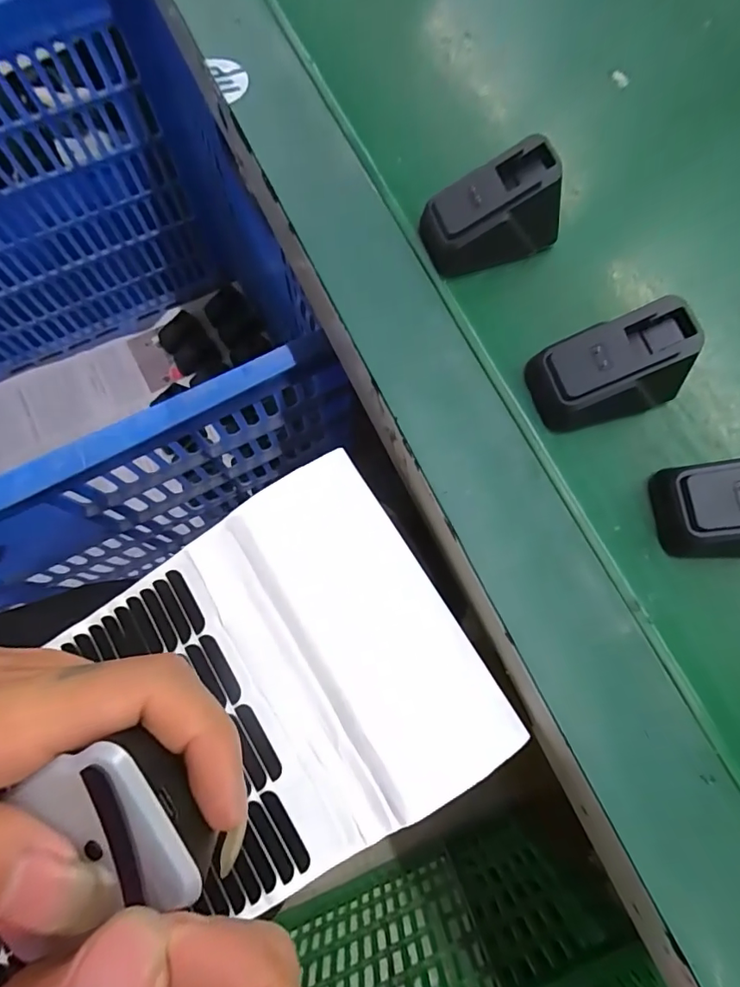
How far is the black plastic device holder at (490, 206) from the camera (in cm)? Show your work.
Edges: (425, 250), (562, 167)
Real span: about 8.2 cm
Span in the image = sqrt((562 - 425)^2 + (250 - 167)^2) = 160 px
Focal length: about 480 px
Depth = focal length * real span / span in the image = 480 * 8.2 / 160 = 24.6 cm
